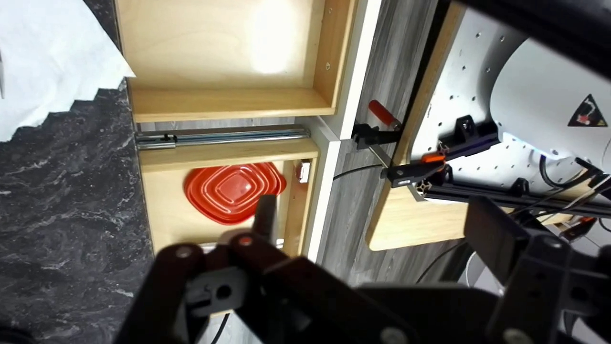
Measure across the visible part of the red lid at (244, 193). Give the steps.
True size: about 17.5 cm
Edge pixels: (188, 199), (283, 190)
Apparent size = sqrt((283 - 188)^2 + (199 - 190)^2) = 95 px
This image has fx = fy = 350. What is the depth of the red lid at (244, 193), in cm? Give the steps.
Distance from the camera = focal length * true size / apparent size = 350 * 17.5 / 95 = 64.5 cm
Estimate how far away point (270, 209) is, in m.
0.14
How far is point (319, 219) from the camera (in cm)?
63.7
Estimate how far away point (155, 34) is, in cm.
46.7
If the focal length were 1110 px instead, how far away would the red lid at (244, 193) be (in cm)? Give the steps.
Distance from the camera = focal length * true size / apparent size = 1110 * 17.5 / 95 = 204.5 cm
